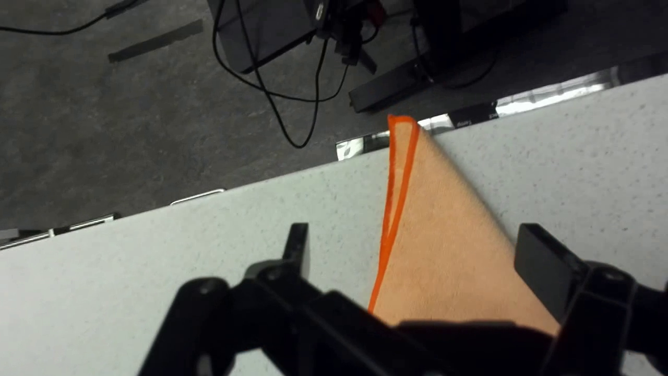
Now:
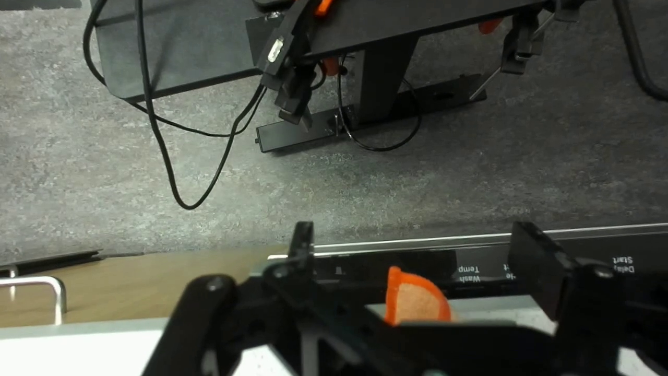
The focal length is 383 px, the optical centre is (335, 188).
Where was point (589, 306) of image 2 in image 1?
on the gripper
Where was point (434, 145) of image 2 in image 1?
[520, 71]
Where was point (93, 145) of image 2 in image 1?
[230, 136]
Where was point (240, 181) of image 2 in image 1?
[344, 142]
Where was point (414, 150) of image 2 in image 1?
[499, 80]
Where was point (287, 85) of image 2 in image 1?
[338, 35]
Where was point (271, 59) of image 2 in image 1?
[318, 18]
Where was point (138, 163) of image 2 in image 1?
[264, 143]
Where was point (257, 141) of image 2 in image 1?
[351, 104]
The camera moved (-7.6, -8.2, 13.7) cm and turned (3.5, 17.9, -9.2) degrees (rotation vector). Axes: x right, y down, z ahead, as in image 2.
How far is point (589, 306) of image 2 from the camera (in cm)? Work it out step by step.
In image 1: it moves with the camera, so can't triangulate
Depth ≈ 9.3 cm
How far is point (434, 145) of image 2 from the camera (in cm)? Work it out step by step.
In image 1: (520, 71)
Lens distortion: small
Without the rotation = (520, 71) rotated by (-3.5, -17.9, 9.2) degrees = (399, 125)
Parallax in x = 399 − 434 = -35 px
Pixels from centre = 399 − 335 = 64 px
Depth = (focal length × move right − pixels from centre × move ahead) ÷ parallax = (383 × (-7.6) − 64 × 13.7) ÷ (-35) = (-2910.8 − 876.8) ÷ (-35) = -3787.6 ÷ (-35) = 108.2 cm
